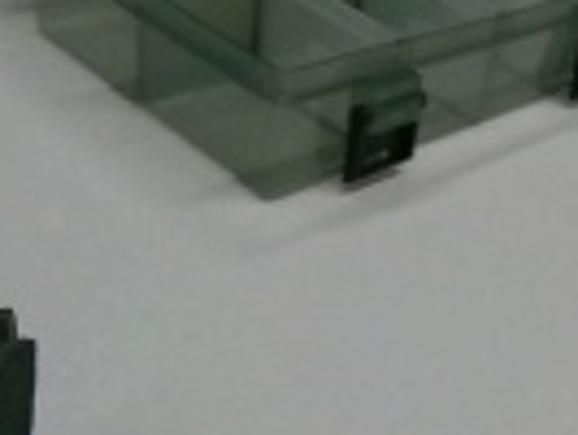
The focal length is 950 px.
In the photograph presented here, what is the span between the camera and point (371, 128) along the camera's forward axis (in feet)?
0.896

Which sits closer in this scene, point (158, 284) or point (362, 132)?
point (158, 284)

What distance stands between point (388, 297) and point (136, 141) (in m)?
0.097

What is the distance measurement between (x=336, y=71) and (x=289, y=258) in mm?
53

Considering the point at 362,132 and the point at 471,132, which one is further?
the point at 471,132

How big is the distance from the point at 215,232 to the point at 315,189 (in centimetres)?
3.8

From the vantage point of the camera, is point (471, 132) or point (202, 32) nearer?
point (202, 32)

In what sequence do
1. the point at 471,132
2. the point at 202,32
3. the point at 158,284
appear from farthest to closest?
the point at 471,132 → the point at 202,32 → the point at 158,284

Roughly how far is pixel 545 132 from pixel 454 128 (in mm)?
37

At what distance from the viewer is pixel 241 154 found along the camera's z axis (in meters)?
0.282

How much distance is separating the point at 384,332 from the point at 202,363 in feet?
0.154

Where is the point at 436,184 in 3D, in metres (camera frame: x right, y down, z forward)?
(0.047, -0.010, 0.298)

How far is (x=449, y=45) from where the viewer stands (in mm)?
294

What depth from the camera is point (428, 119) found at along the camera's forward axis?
0.308 metres

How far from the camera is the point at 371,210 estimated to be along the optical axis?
0.281 metres

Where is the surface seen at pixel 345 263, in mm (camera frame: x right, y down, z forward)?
(16, 13, 258)

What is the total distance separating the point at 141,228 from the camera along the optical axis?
262mm

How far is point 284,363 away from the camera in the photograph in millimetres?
223

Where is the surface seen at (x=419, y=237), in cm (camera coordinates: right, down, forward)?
(3.8, 0.6, 27.2)

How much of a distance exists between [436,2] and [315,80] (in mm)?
87

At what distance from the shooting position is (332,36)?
11.82 inches

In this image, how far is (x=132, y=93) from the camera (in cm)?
31.4

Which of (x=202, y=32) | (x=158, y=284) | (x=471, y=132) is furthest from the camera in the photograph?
(x=471, y=132)
